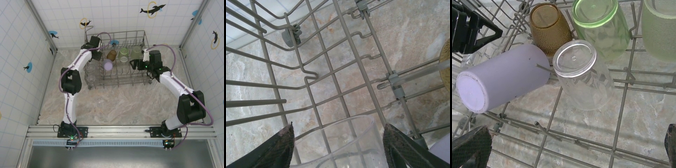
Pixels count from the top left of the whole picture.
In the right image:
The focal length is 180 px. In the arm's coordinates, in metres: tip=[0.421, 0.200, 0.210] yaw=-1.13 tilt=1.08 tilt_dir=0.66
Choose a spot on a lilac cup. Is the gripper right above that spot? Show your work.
Lilac cup: pixel (502, 77)
Going straight down, the gripper lands at: (633, 166)
Error right in the picture ≈ -0.139 m
Error up in the picture ≈ 0.104 m
Picture right, in the arm's axes = (cos(yaw), sin(yaw)) = (cos(-1.13), sin(-1.13)) = (0.427, -0.904)
Picture up, in the arm's axes = (-sin(yaw), cos(yaw)) = (0.904, 0.427)
Move = error right × picture right + error up × picture up = -0.139 × (0.427, -0.904) + 0.104 × (0.904, 0.427) = (0.035, 0.170) m
Target = tip + move = (0.421, 0.200) + (0.035, 0.170) = (0.456, 0.370) m
Distance to move = √(0.035² + 0.170²) = 0.174 m
Lined up (within 0.02 m)? 0.174 ≥ 0.02, so no
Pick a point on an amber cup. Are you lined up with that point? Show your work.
Amber cup: pixel (546, 22)
Going straight down, the gripper lands at: (633, 166)
Error right in the picture ≈ -0.081 m
Error up in the picture ≈ 0.195 m
Picture right, in the arm's axes = (cos(yaw), sin(yaw)) = (cos(-1.13), sin(-1.13)) = (0.427, -0.904)
Picture up, in the arm's axes = (-sin(yaw), cos(yaw)) = (0.904, 0.427)
Move = error right × picture right + error up × picture up = -0.081 × (0.427, -0.904) + 0.195 × (0.904, 0.427) = (0.142, 0.156) m
Target = tip + move = (0.421, 0.200) + (0.142, 0.156) = (0.563, 0.356) m
Distance to move = √(0.142² + 0.156²) = 0.211 m
Lined up (within 0.02 m)? 0.211 ≥ 0.02, so no
